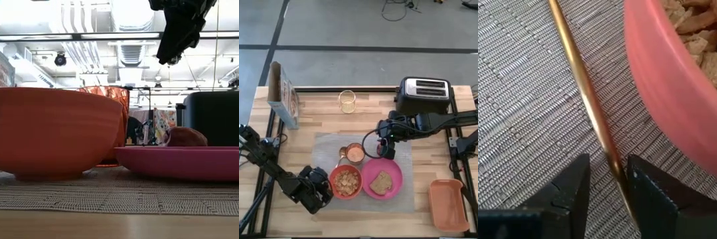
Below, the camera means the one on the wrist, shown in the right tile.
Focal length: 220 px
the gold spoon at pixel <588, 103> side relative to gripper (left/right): left
